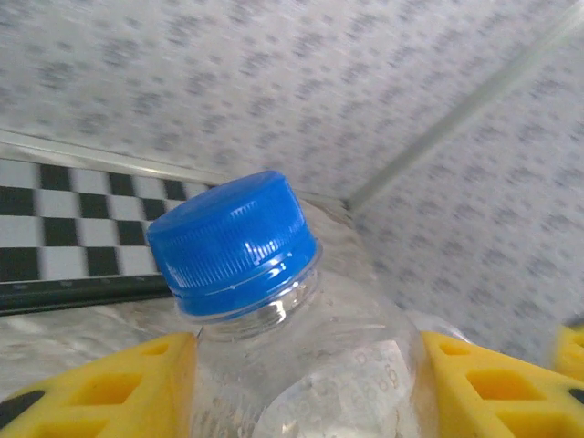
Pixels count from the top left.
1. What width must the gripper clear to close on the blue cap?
Approximately 0.034 meters
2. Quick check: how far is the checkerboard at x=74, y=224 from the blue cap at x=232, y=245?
Approximately 0.430 meters
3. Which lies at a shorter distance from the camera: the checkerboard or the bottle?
The bottle
